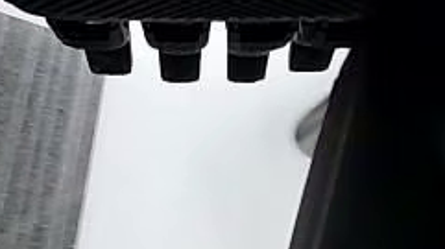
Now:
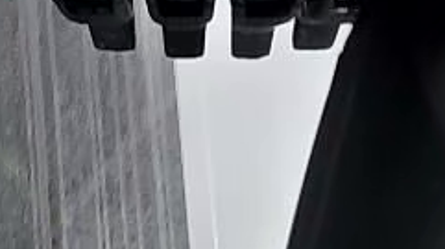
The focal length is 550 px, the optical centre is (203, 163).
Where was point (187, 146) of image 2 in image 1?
[82, 238]
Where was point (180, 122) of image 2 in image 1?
[80, 217]
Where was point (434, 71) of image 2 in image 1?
on the gripper
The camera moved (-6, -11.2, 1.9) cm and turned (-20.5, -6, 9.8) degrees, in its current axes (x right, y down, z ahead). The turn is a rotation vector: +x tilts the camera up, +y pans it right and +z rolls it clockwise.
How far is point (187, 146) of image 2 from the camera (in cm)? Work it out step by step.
In image 1: (82, 238)
Lens distortion: small
Corrected for the turn = (82, 238) rotated by (20.5, 6, -9.8) degrees = (138, 55)
Parallax in y = 55 - 146 = -91 px
Pixels from centre = 55 - 163 = -108 px
Depth = (focal length * move down - pixels from centre * move ahead) / parallax = (550 * (-11.2) - (-108) * 1.9) / (-91) = (-6160 - (-205.2)) / (-91) = -5954.8 / (-91) = 65.4 cm
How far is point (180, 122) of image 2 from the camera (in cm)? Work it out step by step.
In image 1: (80, 217)
Lens distortion: small
Corrected for the turn = (80, 217) rotated by (20.5, 6, -9.8) degrees = (131, 34)
Parallax in y = 34 - 122 = -88 px
Pixels from centre = 34 - 163 = -129 px
Depth = (focal length * move down - pixels from centre * move ahead) / parallax = (550 * (-11.2) - (-129) * 1.9) / (-88) = (-6160 - (-245.1)) / (-88) = -5914.9 / (-88) = 67.2 cm
